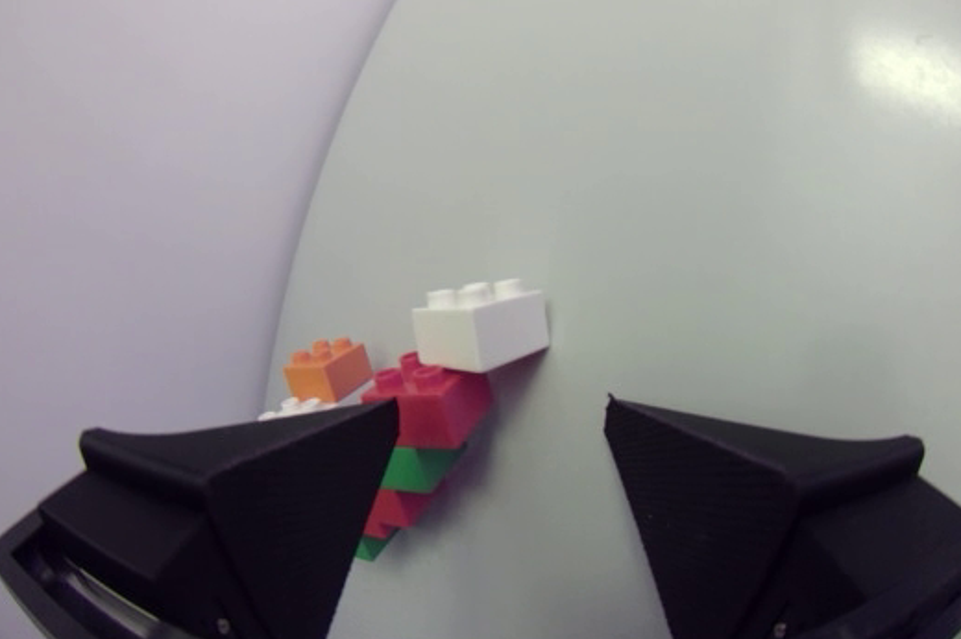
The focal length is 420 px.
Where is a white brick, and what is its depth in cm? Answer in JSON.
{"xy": [479, 329], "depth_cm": 12.0}
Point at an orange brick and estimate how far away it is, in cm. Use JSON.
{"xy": [328, 368], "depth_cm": 17.7}
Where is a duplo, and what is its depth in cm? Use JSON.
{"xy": [413, 414], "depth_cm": 12.5}
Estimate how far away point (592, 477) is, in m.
0.117
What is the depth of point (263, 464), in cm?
5.7
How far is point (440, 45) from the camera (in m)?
0.238
